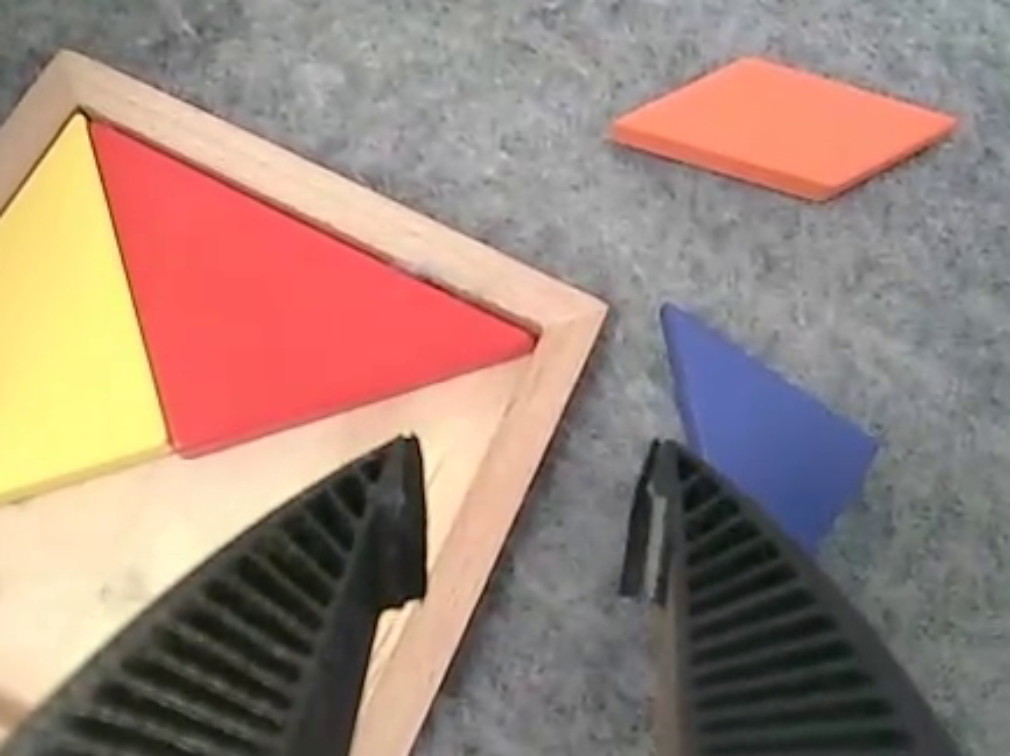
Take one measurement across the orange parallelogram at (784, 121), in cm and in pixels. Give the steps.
Actual size ≈ 2.8 cm
Edges: (765, 188), (799, 71)
Apparent size = sqrt((799 - 765)^2 + (188 - 71)^2) = 122 px
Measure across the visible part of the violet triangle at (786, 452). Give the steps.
Actual size ≈ 4.1 cm
Edges: (670, 367), (850, 500)
Apparent size = sqrt((850 - 670)^2 + (500 - 367)^2) = 224 px
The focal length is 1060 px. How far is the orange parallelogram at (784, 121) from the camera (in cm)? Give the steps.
Distance = focal length * actual size / apparent size = 1060 * 2.8 / 122 = 24.3 cm
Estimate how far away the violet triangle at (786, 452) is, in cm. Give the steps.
Distance = focal length * actual size / apparent size = 1060 * 4.1 / 224 = 19.4 cm
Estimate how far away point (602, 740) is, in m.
0.192
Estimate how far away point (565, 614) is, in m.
0.198
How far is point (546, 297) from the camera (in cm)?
21.2
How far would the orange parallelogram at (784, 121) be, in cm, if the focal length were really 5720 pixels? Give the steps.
Distance = focal length * actual size / apparent size = 5720 * 2.8 / 122 = 131.3 cm
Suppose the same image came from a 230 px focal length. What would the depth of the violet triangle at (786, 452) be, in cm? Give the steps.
Distance = focal length * actual size / apparent size = 230 * 4.1 / 224 = 4.2 cm
